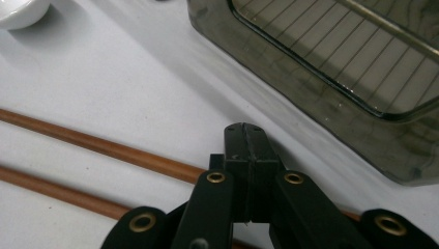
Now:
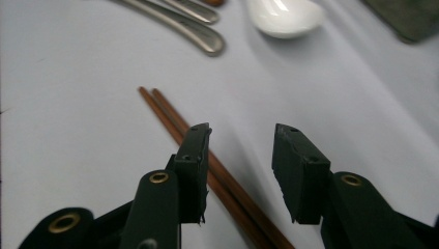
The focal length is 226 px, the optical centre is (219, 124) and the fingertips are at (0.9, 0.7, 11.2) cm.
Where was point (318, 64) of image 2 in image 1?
[73, 43]
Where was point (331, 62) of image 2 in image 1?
[87, 37]
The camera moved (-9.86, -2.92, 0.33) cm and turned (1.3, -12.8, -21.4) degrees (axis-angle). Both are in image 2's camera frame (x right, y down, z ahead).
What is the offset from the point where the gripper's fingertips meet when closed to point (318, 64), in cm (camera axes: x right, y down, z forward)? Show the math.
Same point in image 1: (73, 43)
Lens distortion: small
With the camera's turn undone = (73, 43) rotated by (-1.3, 12.8, 21.4) degrees = (170, 22)
Shift in x = 170 − 318 = -148 px
Pixels from centre = 170 − 219 = -49 px
Depth = (focal length × move right − pixels from centre × move ahead) / shift = (226 × (-9.86) − (-49) × 0.33) / (-148) = (-2228.36 − (-16.17)) / (-148) = -2212.19 / (-148) = 14.9 cm
Right of the camera = (x − centre x) × depth / focal length = (318 − 219) × 14.9 / 226 = 6.5 cm
Down from the camera = (y − centre y) × depth / focal length = (64 − 124) × 14.9 / 226 = -4.0 cm
Offset = (right, down, depth) − fingertips = (6.5, -4.0, 14.9) − (0.9, 0.7, 11.2) = (5.6, -4.7, 3.7) cm
If I closed now, would that point be between the fingertips? no
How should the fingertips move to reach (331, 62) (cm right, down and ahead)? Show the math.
Same point in image 1: (87, 37)
Lens distortion: small
With the camera's turn undone = (87, 37) rotated by (-1.3, 12.8, 21.4) degrees = (182, 20)
Shift in x = 182 − 331 = -149 px
Pixels from centre = 182 − 219 = -37 px
Depth = (focal length × move right − pixels from centre × move ahead) / shift = (226 × (-9.86) − (-37) × 0.33) / (-149) = (-2228.36 − (-12.21)) / (-149) = -2216.15 / (-149) = 14.9 cm
Right of the camera = (x − centre x) × depth / focal length = (331 − 219) × 14.9 / 226 = 7.4 cm
Down from the camera = (y − centre y) × depth / focal length = (62 − 124) × 14.9 / 226 = -4.1 cm
Offset = (right, down, depth) − fingertips = (7.4, -4.1, 14.9) − (0.9, 0.7, 11.2) = (6.5, -4.8, 3.7) cm
If I closed now, would that point be between the fingertips? no
